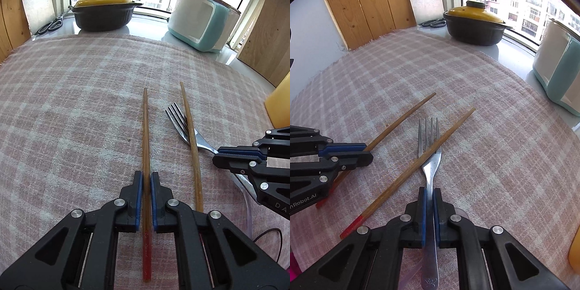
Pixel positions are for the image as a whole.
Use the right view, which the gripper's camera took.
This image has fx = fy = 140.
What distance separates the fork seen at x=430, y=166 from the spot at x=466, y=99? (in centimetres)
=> 10.4 centimetres
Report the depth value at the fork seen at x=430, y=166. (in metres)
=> 0.137 metres
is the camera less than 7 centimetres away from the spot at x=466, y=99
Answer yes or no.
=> no
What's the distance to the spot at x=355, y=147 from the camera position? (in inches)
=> 5.3 inches
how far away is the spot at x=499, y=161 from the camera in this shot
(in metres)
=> 0.137 metres
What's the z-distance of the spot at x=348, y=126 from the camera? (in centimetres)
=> 17.4 centimetres
